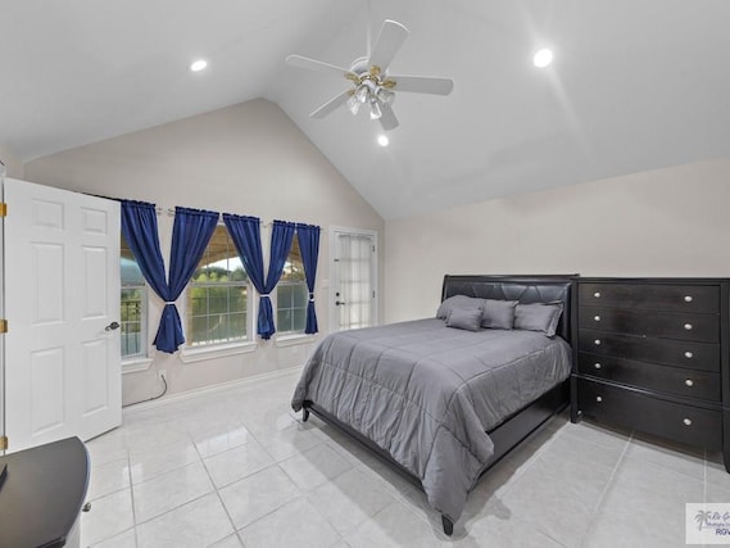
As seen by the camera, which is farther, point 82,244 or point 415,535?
point 82,244

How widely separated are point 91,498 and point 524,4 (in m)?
4.35

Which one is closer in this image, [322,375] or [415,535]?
[415,535]

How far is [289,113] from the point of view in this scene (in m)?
4.44

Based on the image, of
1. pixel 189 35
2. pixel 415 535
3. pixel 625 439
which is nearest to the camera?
pixel 415 535

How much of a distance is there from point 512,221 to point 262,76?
10.8 feet

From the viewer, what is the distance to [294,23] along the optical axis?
9.12ft

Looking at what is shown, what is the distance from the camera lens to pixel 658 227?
295 centimetres

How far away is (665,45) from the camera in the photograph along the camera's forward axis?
2204 mm

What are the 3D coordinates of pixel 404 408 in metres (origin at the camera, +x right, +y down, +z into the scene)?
(0.26, 0.86, 2.10)

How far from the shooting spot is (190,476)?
2295mm

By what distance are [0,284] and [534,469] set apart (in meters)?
3.99

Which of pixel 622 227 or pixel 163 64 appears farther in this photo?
pixel 622 227

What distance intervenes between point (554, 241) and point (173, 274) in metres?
4.17

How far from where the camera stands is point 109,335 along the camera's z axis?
297 centimetres

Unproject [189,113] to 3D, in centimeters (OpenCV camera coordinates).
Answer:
(-188, -172, 356)

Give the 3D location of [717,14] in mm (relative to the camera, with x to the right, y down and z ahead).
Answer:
(2161, -1585, 1971)

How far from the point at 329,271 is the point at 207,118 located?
7.97 feet

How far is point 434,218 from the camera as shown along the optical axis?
16.2 ft

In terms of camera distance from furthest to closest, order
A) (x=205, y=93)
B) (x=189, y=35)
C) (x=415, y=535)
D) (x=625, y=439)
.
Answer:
(x=205, y=93), (x=625, y=439), (x=189, y=35), (x=415, y=535)

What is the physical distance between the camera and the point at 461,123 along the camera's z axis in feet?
11.3

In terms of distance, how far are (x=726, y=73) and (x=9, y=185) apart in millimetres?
5078

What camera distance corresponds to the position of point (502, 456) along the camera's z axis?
7.35 ft
